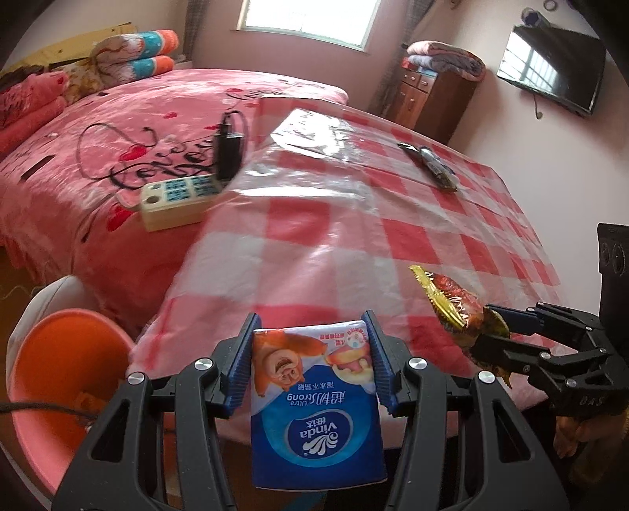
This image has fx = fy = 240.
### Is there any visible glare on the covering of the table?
Yes, light reflects brightly from the glossy plastic covering.

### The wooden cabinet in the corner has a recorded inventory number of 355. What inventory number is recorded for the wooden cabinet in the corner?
Inventory number 355.

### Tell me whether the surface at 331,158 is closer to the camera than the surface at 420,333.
no

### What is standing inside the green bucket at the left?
The bucket is orange-pink, not green.

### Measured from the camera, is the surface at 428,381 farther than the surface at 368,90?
no

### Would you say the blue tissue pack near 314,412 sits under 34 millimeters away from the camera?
no

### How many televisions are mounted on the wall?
There is one television mounted on the wall.

